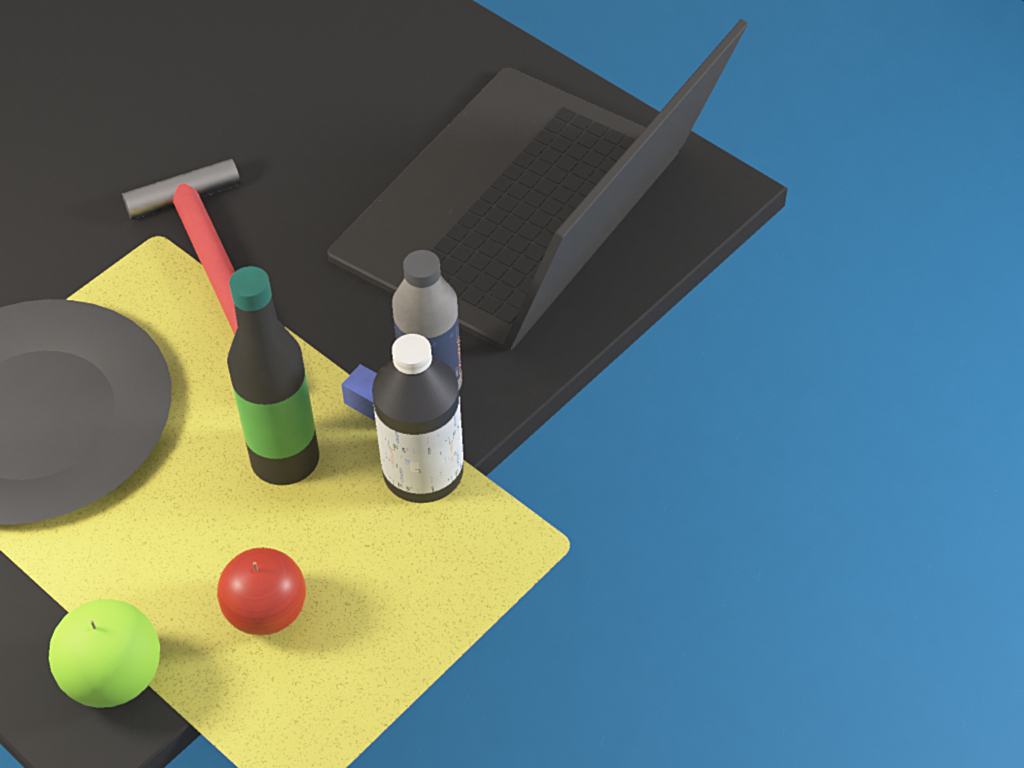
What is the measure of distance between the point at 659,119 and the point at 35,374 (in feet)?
1.96

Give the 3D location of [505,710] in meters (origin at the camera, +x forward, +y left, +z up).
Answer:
(2.106, 0.008, -0.398)

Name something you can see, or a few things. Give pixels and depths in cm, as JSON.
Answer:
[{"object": "hammer", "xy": [194, 219], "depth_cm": 162.9}]

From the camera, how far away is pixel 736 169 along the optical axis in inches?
66.72

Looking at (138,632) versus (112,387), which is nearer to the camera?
(138,632)

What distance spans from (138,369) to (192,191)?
20.9cm

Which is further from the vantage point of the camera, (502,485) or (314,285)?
(502,485)

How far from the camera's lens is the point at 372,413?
1506mm

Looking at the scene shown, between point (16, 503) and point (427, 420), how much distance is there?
366 mm

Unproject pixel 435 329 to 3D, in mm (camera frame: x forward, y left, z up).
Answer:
(1443, 64, 46)

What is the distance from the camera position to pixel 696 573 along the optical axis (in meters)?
2.22

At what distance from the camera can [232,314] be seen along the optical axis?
1.56 metres

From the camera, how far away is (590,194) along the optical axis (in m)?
1.41

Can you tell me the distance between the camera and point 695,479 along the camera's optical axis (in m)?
2.31

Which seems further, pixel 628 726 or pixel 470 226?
pixel 628 726

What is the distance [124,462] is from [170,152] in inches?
15.18

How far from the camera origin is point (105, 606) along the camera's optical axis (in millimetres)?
1321

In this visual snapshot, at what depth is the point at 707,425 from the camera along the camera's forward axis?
2.36 metres
